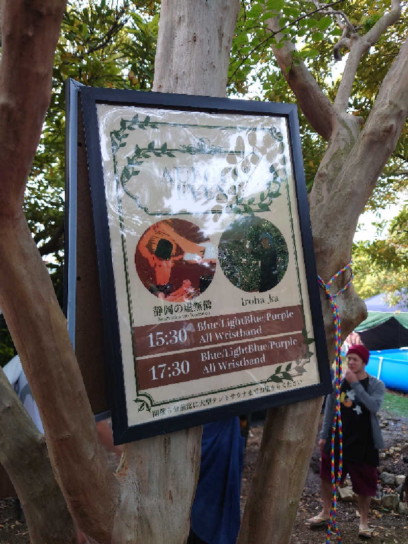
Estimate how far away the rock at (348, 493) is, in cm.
539.5
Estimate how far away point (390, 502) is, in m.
5.148
